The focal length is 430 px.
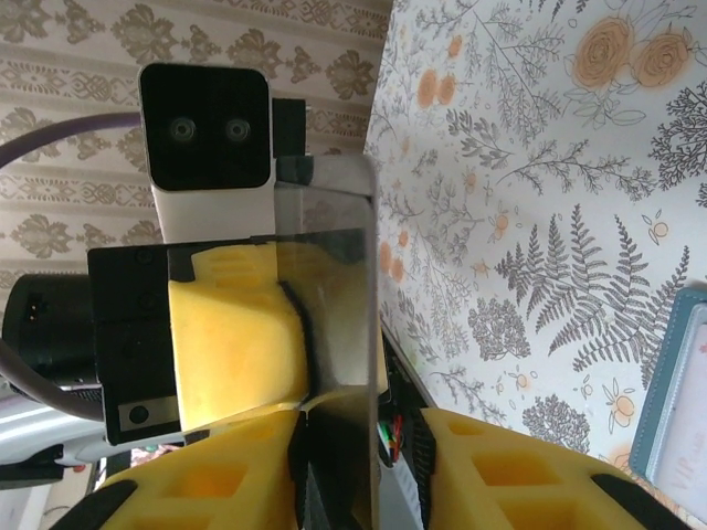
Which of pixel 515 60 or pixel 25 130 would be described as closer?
pixel 515 60

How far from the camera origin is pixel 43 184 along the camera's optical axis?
0.57 metres

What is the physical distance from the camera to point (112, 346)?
0.463ft

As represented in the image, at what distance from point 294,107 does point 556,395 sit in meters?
0.25

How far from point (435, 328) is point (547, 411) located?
0.491 ft

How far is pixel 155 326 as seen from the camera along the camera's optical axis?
14.5 cm

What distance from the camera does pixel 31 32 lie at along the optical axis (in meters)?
0.49

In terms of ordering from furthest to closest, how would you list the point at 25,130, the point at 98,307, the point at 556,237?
the point at 25,130 → the point at 556,237 → the point at 98,307

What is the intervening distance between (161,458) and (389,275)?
18.32 inches

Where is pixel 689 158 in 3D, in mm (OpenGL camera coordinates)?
(166, 53, -213)

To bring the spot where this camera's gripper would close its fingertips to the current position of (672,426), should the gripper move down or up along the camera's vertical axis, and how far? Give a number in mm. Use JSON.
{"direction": "down", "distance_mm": 42}

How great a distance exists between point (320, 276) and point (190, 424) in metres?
0.05

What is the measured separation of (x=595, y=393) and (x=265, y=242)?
226 millimetres

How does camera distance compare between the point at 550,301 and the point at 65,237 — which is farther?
the point at 65,237

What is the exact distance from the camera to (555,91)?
0.29 meters

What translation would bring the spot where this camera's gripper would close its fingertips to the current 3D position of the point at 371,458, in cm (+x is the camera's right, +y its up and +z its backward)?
(0.1, 0.5, 2.6)

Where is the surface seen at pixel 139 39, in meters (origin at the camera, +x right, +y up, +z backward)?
(-0.268, 0.279, -0.527)

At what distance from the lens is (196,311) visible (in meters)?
0.09

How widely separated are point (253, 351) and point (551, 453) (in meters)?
0.06

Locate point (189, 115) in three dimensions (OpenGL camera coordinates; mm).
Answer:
(-56, 50, -143)

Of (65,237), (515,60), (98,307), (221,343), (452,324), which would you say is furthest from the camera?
(65,237)

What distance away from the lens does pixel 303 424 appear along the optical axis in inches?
3.32

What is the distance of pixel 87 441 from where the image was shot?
37.7 centimetres

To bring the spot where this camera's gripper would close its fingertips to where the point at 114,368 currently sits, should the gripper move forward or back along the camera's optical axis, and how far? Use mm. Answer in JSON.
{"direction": "forward", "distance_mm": 49}

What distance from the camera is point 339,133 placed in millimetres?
660

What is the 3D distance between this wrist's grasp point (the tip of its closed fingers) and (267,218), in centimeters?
9.3
